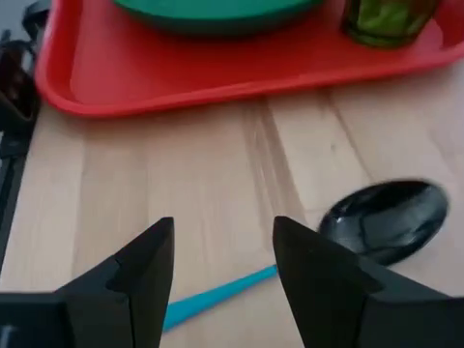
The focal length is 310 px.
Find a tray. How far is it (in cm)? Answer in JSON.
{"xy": [133, 82], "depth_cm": 26.2}
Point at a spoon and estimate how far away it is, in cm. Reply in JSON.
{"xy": [385, 217], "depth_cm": 15.7}
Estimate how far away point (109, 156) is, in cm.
22.4
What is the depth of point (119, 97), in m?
0.25
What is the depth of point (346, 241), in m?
0.16
